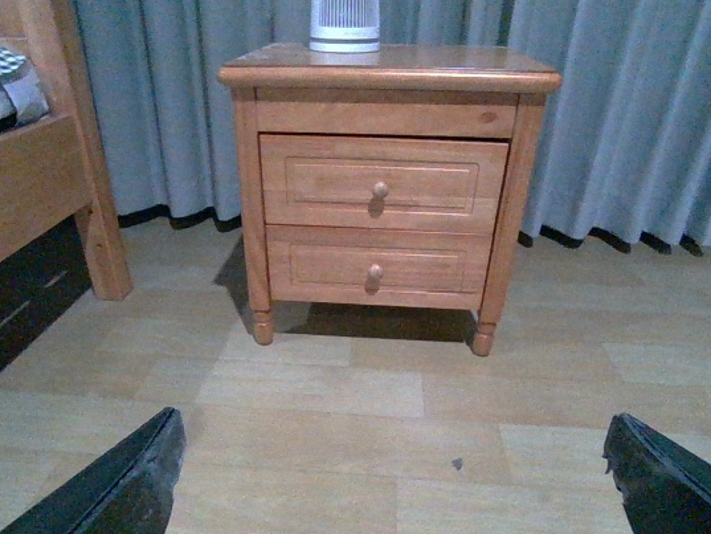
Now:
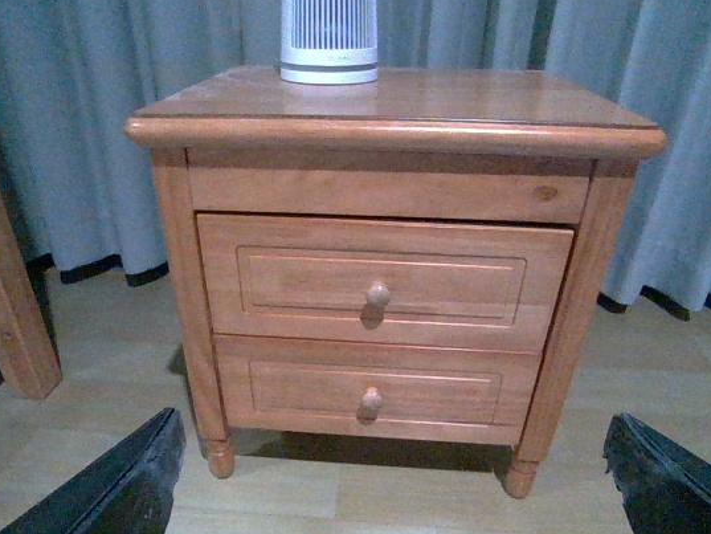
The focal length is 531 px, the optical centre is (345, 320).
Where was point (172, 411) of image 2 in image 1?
on the gripper
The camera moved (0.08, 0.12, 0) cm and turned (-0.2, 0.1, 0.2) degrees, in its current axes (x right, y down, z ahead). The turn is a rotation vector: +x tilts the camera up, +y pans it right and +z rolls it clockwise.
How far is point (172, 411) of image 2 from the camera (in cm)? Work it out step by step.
Same point in image 1: it moves with the camera, so can't triangulate
Depth by eye ≈ 9.8 cm
